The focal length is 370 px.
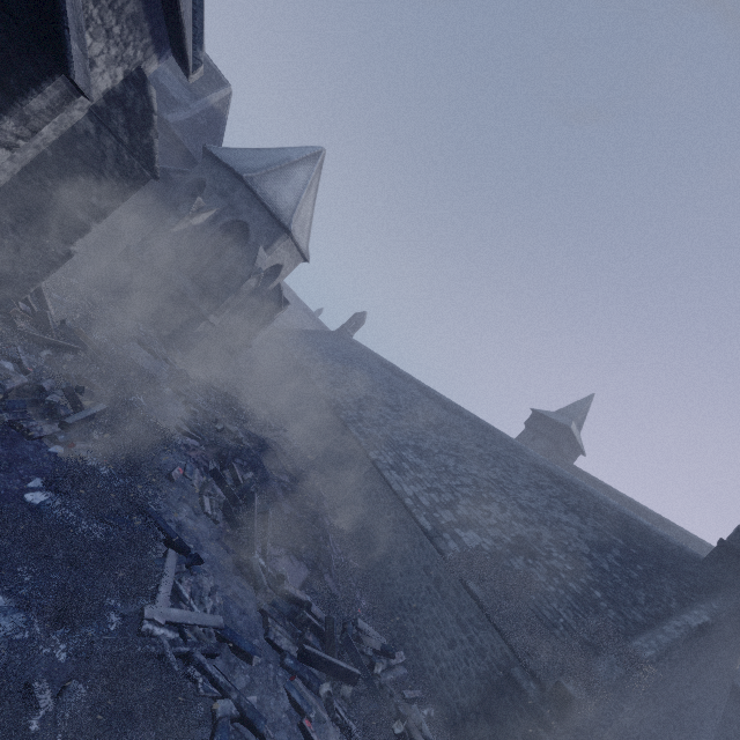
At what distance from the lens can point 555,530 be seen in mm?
13781

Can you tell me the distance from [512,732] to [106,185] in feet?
49.1

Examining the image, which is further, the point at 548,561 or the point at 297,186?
the point at 297,186

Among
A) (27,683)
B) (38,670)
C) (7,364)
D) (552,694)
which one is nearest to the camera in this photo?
(27,683)

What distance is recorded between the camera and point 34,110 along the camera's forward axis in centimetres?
411

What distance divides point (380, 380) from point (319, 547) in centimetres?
2064

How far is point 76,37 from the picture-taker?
4133mm

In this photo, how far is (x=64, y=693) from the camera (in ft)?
12.5

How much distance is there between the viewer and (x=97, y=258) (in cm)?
1561

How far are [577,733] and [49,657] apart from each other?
35.2ft

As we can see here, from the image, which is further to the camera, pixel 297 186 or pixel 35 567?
pixel 297 186

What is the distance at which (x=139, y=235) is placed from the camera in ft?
53.1

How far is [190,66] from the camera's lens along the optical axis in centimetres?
758

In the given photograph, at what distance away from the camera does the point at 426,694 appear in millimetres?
9648

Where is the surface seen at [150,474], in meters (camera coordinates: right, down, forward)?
(-4.61, 2.20, 7.79)

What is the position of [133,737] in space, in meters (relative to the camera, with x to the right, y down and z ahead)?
(-2.47, 3.83, 3.86)

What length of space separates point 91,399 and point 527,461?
18445mm

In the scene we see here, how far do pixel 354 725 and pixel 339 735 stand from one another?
0.45 meters

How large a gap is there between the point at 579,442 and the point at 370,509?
2568 centimetres

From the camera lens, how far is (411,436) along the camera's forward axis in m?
20.4

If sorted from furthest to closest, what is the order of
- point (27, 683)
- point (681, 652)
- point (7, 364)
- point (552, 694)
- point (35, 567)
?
1. point (681, 652)
2. point (552, 694)
3. point (7, 364)
4. point (35, 567)
5. point (27, 683)

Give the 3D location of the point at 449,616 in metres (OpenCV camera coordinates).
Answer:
(2.32, 7.23, 10.84)

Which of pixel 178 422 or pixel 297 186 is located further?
pixel 297 186
